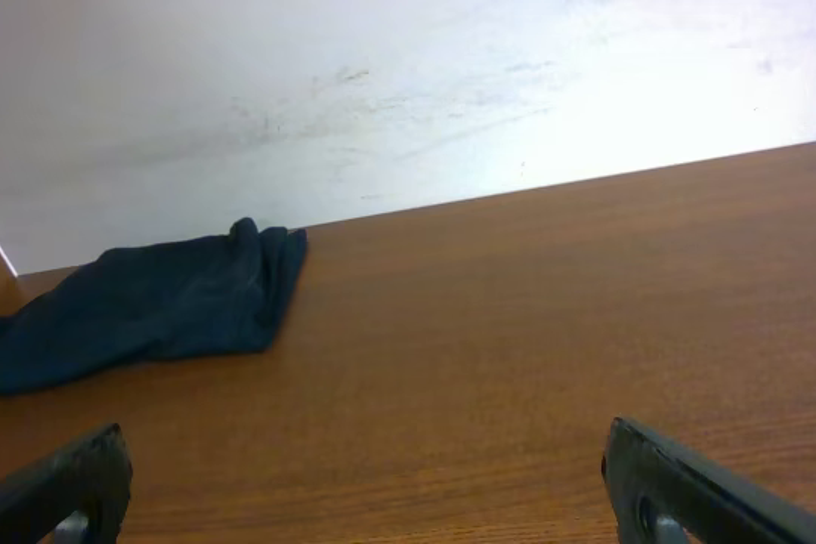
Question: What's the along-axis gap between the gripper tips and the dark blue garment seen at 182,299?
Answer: 35.3 centimeters

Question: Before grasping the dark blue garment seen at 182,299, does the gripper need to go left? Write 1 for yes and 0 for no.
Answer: 1

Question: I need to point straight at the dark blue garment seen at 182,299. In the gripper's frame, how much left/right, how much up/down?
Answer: left by 18.7 centimeters, down by 16.6 centimeters

